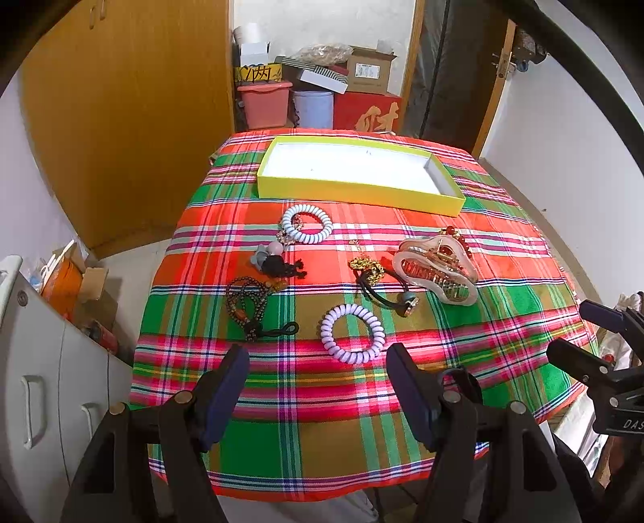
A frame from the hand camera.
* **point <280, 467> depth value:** 5.2 in
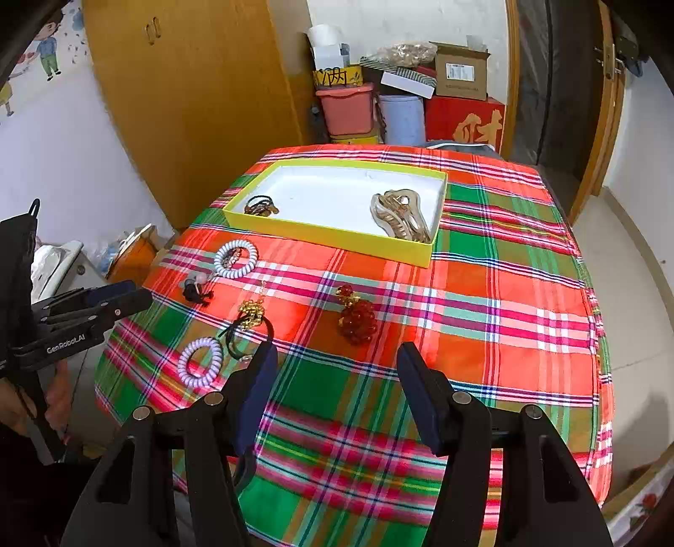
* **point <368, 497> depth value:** 5.3 in
